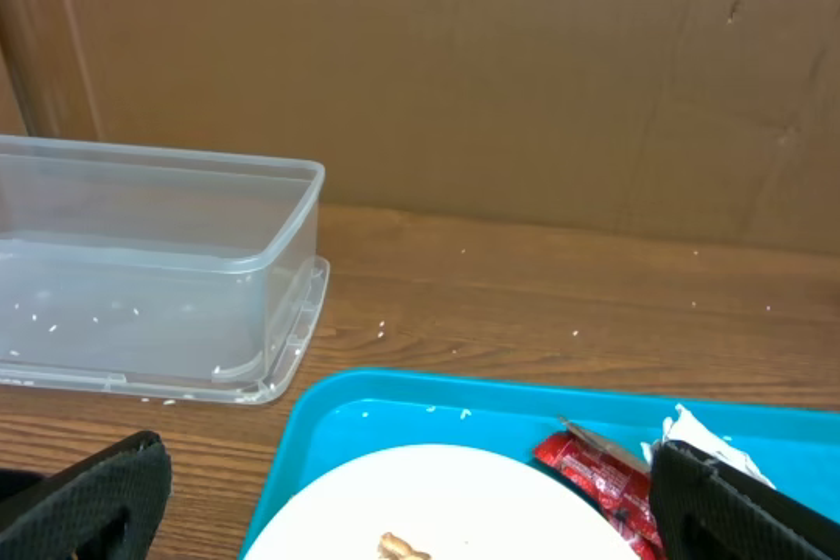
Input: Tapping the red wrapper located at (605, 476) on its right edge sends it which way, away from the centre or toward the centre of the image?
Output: toward the centre
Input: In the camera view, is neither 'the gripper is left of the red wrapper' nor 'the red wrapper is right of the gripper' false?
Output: yes
